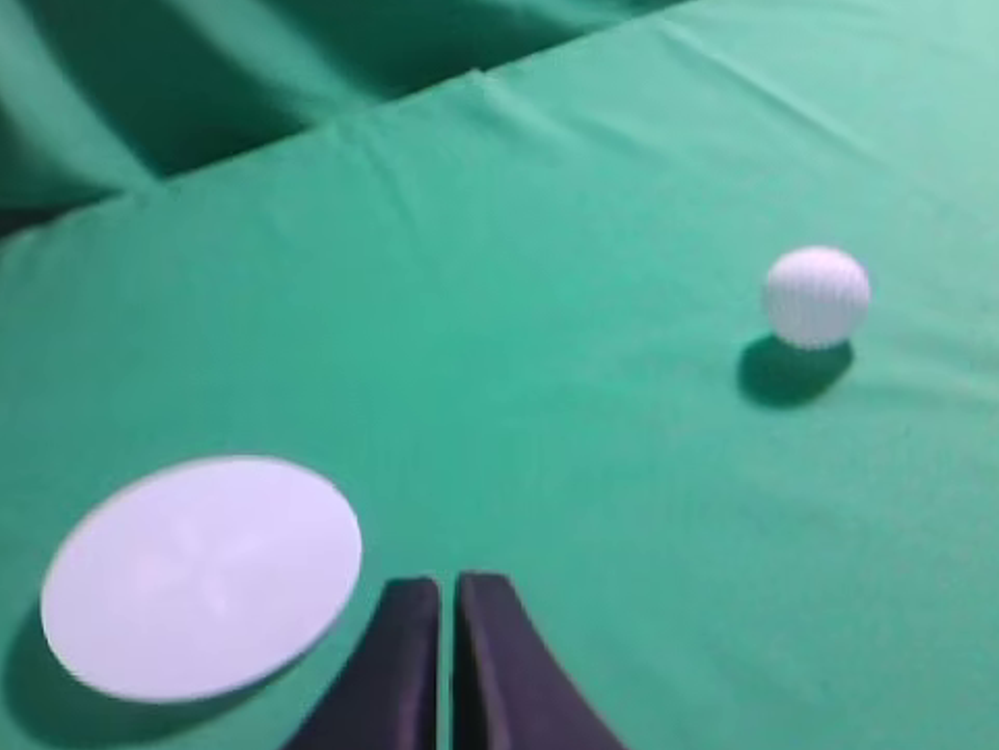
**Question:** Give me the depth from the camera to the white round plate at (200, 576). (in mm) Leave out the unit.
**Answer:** 383

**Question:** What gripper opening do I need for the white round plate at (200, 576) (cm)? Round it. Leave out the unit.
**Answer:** 12

